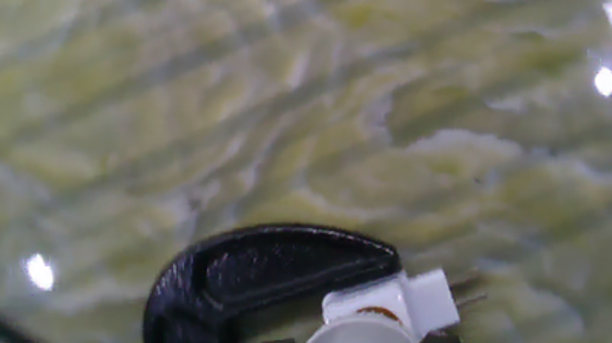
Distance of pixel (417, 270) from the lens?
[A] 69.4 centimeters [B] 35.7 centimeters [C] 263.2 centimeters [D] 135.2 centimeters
B
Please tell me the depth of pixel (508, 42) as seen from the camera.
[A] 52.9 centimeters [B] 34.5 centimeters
B
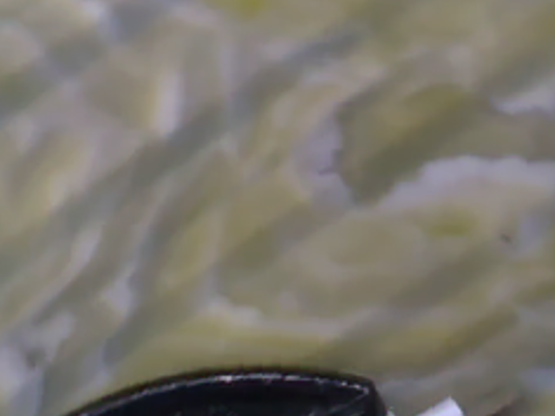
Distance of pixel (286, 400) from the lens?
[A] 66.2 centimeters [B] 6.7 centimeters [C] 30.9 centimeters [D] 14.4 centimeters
C
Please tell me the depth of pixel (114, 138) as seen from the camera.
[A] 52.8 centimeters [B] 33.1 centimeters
B
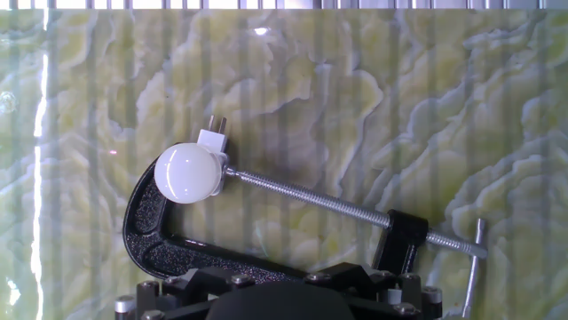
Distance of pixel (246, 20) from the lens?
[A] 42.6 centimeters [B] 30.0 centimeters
A
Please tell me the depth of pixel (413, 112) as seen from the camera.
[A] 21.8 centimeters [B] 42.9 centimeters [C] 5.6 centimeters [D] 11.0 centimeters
B
